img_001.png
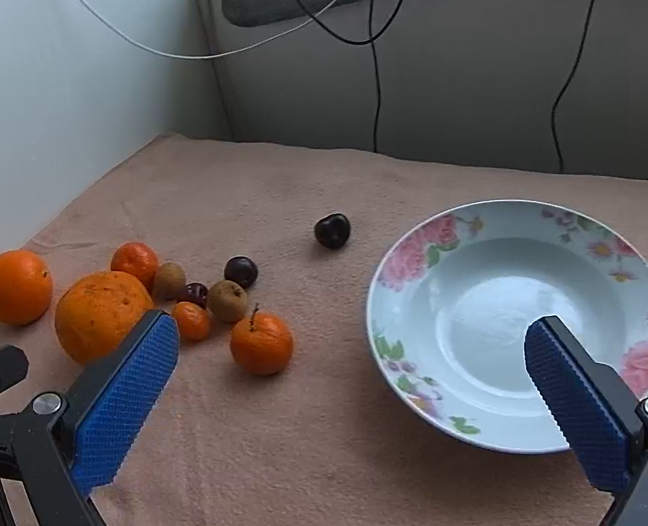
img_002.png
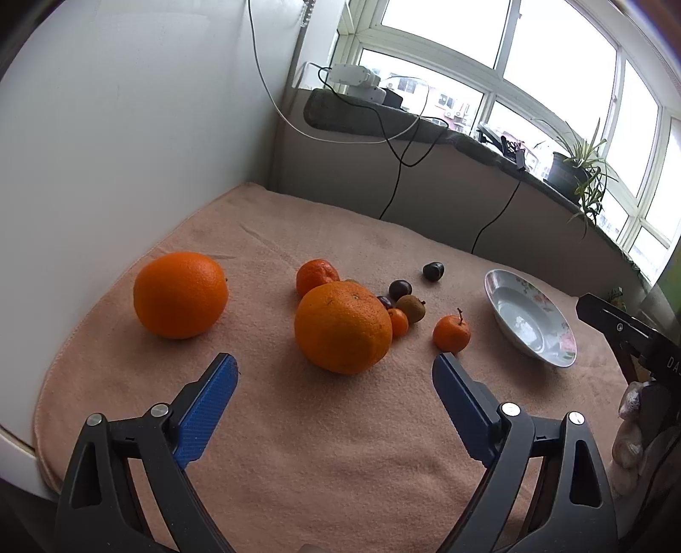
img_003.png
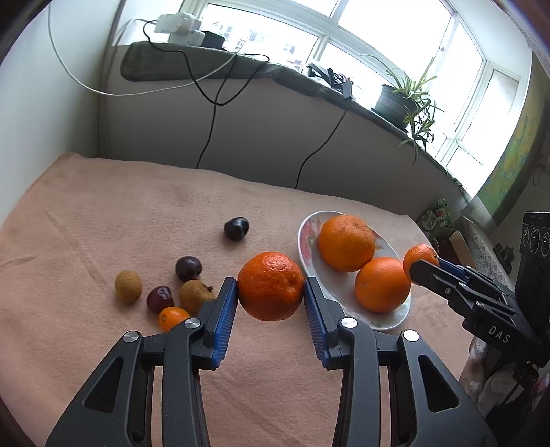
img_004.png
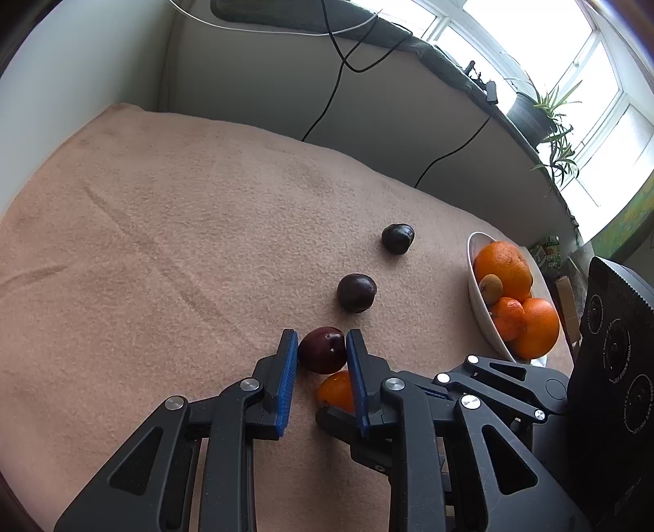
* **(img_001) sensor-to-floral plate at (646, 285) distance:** 19.8 cm
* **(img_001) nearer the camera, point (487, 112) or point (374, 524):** point (374, 524)
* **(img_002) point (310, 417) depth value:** 15.6 cm
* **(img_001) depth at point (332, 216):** 31.4 cm
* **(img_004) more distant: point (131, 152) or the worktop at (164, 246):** point (131, 152)
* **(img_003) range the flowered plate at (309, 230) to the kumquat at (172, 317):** 18.4 cm
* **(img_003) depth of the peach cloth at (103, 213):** 18.8 cm
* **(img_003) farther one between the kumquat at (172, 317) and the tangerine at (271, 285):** the kumquat
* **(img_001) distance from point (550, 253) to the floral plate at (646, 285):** 7.3 cm
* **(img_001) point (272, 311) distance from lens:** 28.7 cm
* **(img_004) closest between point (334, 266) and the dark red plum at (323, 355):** the dark red plum at (323, 355)
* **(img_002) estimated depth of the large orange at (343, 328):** 16.2 cm
